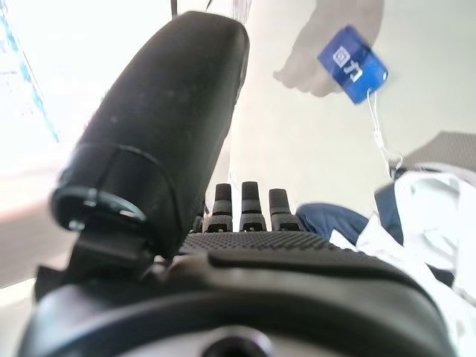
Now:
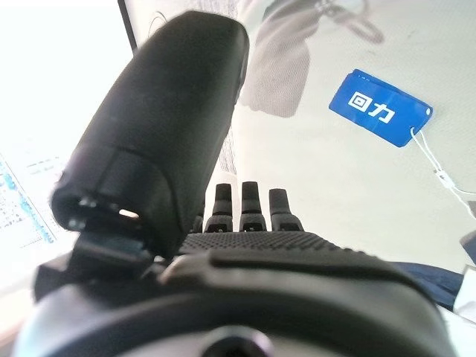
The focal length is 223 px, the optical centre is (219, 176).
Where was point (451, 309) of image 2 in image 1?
[350, 241]
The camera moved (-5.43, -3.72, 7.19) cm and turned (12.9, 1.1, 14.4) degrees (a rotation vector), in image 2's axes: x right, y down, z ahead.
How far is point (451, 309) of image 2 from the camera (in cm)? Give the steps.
Same point in image 1: (350, 241)
Lens distortion: too large to triangulate
Estimated depth ≈ 27.2 cm
